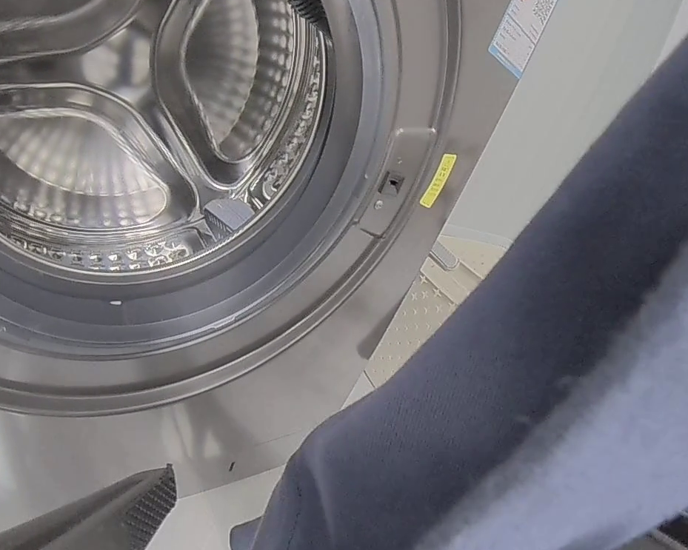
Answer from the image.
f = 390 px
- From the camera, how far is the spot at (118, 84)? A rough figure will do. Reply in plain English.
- In this image, the depth of the spot at (118, 84) is roughly 15 inches.
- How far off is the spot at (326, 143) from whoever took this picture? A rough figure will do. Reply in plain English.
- The z-distance from the camera to the spot at (326, 143) is 12 inches.
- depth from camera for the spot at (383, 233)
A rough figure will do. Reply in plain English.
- The z-distance from the camera to the spot at (383, 233) is 14 inches.
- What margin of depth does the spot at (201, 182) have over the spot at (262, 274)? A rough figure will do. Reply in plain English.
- Along the viewing axis, the spot at (201, 182) lies beyond the spot at (262, 274) by 9 inches.
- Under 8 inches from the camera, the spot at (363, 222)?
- nope
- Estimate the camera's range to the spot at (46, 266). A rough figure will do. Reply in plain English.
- The camera depth at the spot at (46, 266) is 10 inches.
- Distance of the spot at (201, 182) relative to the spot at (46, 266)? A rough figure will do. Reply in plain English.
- A straight line from the spot at (46, 266) to the spot at (201, 182) would be 12 inches long.
